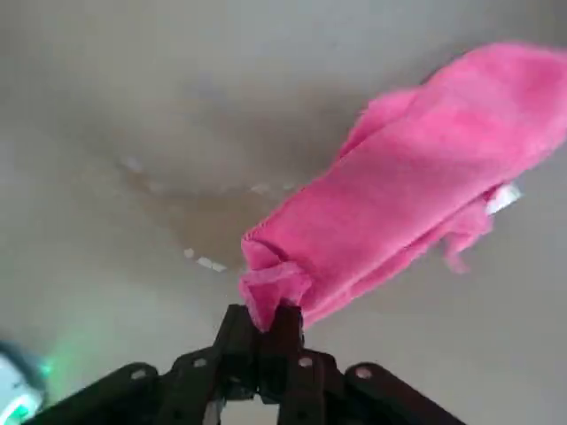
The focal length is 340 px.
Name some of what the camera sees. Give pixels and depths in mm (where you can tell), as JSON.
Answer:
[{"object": "rag", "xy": [417, 213]}, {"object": "spilled liquid", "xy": [205, 213], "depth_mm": 311}]

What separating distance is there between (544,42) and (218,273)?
12.28 inches

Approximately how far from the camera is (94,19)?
0.815ft

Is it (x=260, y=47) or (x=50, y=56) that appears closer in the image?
(x=260, y=47)

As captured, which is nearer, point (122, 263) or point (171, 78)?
point (171, 78)

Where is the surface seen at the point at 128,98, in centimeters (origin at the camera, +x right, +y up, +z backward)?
(-12.6, 9.4, -27.2)

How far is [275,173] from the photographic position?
0.285 meters

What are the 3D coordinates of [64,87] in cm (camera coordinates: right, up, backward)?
(-17.9, 10.4, -27.4)

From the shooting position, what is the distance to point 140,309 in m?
0.378

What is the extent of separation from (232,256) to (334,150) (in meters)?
0.140

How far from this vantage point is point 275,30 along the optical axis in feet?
0.775

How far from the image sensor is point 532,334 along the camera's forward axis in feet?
1.056

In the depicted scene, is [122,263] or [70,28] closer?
[70,28]

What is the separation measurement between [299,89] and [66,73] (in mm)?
186

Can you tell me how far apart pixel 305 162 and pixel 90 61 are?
184 mm

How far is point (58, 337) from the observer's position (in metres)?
0.419

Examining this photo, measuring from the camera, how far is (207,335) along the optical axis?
38.1 cm

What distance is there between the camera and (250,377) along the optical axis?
0.110m
